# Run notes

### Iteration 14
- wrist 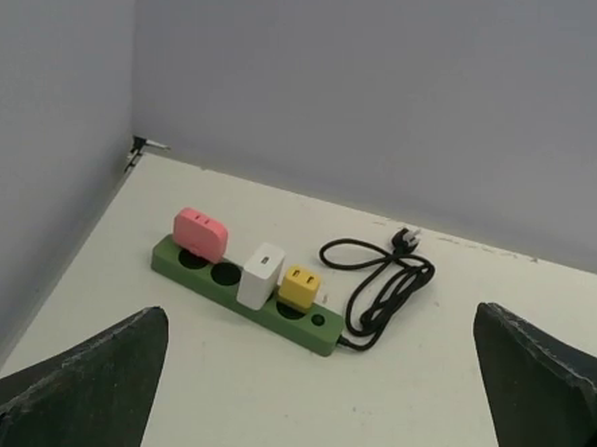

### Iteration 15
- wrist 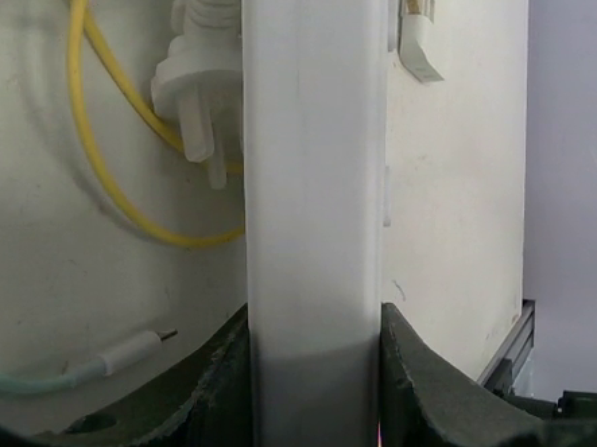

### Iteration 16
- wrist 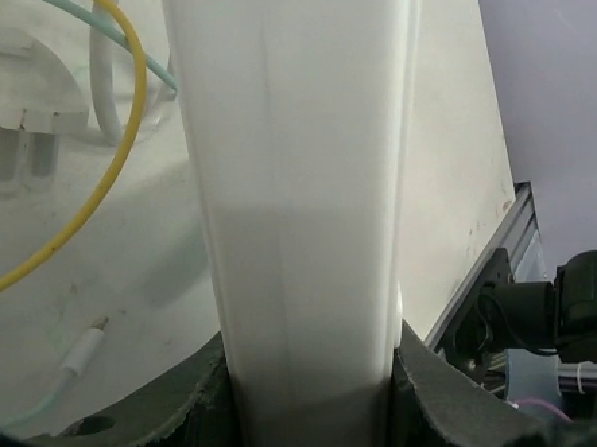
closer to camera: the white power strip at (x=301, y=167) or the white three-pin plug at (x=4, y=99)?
the white power strip
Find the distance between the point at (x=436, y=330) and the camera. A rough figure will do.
~0.42m
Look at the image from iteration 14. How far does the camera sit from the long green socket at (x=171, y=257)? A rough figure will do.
~0.65m
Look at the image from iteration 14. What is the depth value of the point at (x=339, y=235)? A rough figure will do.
~0.78m
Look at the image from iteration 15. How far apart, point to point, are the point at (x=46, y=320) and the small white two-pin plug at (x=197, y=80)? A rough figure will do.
~0.07m
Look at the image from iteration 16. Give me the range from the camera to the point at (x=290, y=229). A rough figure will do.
~0.07m
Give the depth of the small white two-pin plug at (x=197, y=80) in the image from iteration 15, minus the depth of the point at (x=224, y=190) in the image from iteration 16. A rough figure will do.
0.07m
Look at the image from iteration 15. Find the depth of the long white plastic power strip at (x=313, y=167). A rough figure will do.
~0.11m
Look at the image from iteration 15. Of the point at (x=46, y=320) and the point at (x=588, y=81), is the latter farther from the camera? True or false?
true
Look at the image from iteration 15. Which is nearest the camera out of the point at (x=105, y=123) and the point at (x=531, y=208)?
the point at (x=105, y=123)
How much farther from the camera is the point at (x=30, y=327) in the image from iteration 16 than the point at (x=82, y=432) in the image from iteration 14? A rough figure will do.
0.07m
